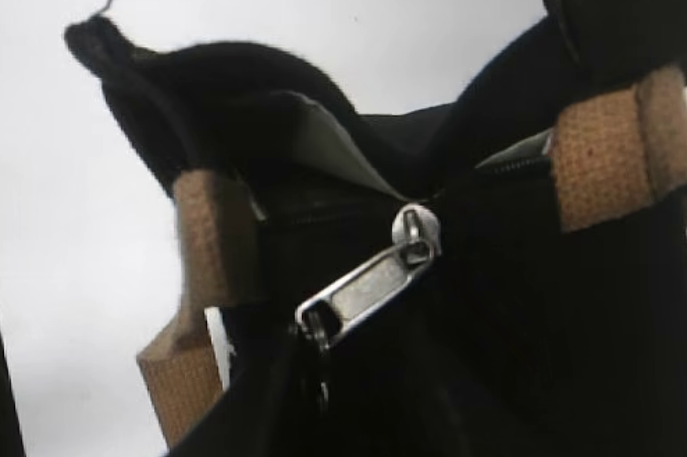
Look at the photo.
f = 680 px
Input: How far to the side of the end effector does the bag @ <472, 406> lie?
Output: 1.5 centimetres right
